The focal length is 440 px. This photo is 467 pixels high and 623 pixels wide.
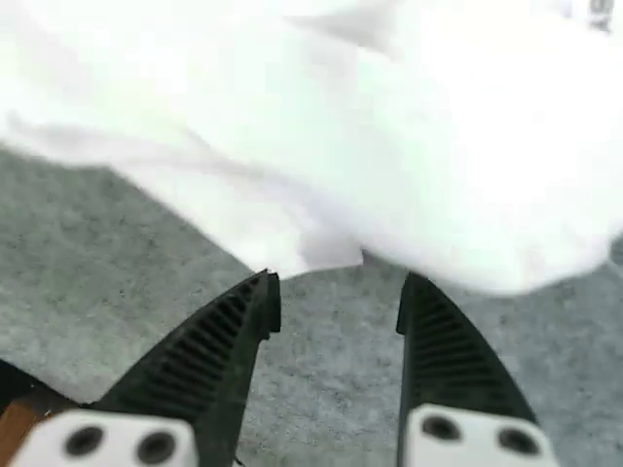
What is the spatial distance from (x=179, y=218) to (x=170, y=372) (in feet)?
0.197

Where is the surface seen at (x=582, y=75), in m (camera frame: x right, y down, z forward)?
(0.060, -0.033, 0.097)

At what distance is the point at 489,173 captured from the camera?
11.4cm

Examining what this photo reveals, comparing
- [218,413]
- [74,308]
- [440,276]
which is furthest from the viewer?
[74,308]

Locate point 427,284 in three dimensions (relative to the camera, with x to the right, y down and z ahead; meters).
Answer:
(0.034, 0.016, 0.123)

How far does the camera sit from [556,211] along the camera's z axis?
0.388ft

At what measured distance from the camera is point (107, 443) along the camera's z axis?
7.1cm

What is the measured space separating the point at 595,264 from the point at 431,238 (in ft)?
0.155

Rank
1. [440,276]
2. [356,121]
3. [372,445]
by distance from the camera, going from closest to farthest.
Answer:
[356,121], [440,276], [372,445]

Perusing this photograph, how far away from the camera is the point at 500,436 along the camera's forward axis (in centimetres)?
7.4

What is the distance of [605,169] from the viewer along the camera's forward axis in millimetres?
109

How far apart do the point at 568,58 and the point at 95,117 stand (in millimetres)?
116

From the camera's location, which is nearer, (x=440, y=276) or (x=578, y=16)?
(x=578, y=16)

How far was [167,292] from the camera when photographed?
0.552 ft

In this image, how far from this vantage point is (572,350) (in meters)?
0.156

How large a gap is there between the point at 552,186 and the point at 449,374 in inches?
2.28

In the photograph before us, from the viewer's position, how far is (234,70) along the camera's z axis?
10.6 centimetres

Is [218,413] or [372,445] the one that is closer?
[218,413]

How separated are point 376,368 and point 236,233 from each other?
0.086 meters

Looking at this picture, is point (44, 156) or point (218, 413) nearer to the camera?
point (218, 413)

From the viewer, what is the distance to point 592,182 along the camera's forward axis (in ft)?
0.365

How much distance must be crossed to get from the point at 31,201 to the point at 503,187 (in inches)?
5.69

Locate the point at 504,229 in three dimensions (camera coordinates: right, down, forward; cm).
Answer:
(5.5, 0.0, 12.4)
